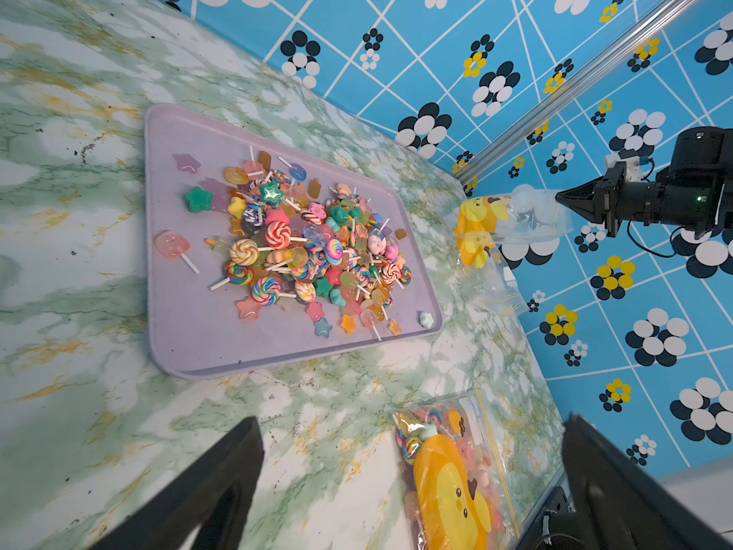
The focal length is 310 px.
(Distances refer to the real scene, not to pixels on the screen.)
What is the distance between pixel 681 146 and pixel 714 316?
0.387 metres

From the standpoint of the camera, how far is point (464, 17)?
545mm

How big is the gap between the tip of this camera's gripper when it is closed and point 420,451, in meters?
0.291

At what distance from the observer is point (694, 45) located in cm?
55.6

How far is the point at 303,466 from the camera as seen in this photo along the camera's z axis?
29.0cm

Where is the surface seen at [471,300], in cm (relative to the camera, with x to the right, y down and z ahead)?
(22.9, 4.9, 63.7)

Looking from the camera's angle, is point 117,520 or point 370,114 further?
point 370,114

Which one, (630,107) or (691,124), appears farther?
(630,107)

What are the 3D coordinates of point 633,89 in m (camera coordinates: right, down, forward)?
(0.640, -0.417, 0.638)

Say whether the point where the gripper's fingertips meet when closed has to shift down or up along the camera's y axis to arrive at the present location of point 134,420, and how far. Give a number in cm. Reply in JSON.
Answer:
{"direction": "down", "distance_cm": 4.6}

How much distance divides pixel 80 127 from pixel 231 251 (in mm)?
152

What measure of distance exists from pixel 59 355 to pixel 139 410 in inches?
2.23

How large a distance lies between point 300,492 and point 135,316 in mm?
188

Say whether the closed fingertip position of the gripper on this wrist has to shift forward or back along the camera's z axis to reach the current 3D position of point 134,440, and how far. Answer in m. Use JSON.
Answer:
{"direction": "forward", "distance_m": 0.136}

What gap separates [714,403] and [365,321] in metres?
0.714

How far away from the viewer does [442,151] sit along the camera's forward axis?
851 millimetres

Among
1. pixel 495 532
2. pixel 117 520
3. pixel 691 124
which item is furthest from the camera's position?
pixel 691 124

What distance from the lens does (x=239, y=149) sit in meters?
0.395

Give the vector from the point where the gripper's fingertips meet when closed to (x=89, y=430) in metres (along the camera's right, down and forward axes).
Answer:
(-0.183, 0.044, 0.126)

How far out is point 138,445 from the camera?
0.233 metres

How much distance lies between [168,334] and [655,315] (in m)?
0.854

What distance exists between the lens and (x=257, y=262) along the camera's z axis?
0.327 metres

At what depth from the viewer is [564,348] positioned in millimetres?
732

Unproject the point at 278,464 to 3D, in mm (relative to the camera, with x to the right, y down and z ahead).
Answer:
(-71, 148, 278)

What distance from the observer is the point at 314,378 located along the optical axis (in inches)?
13.09

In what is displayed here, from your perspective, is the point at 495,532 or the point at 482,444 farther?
the point at 482,444

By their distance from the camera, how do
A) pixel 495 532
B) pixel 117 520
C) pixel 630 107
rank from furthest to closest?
1. pixel 630 107
2. pixel 495 532
3. pixel 117 520
